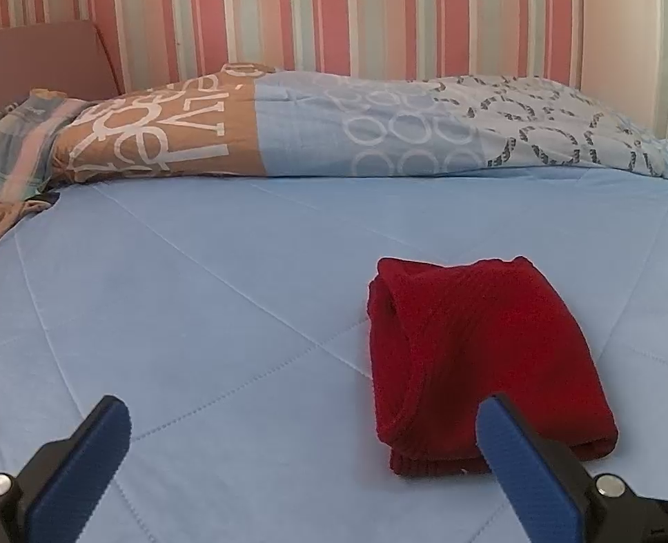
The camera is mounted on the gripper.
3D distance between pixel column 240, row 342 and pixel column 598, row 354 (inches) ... 16.1
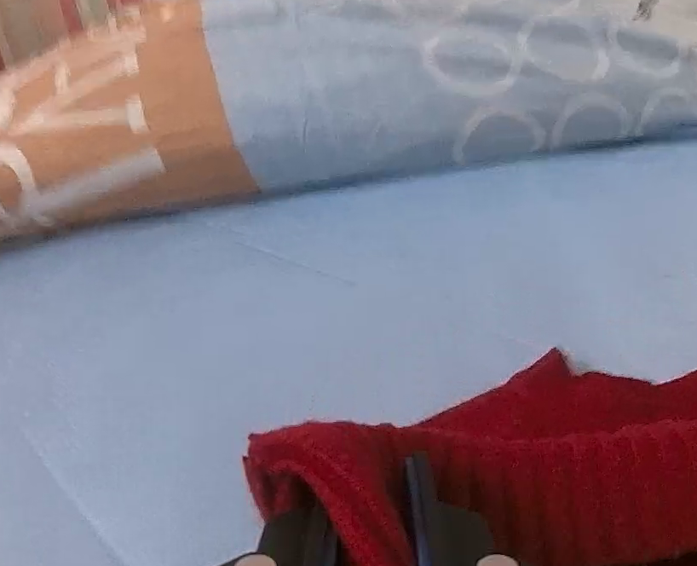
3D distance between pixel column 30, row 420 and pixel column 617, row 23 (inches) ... 26.1
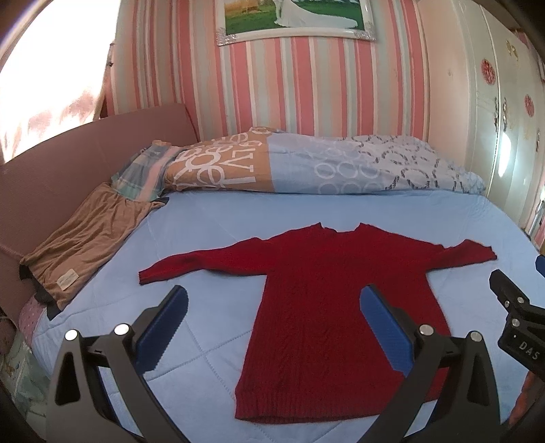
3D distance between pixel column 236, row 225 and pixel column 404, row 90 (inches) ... 72.1
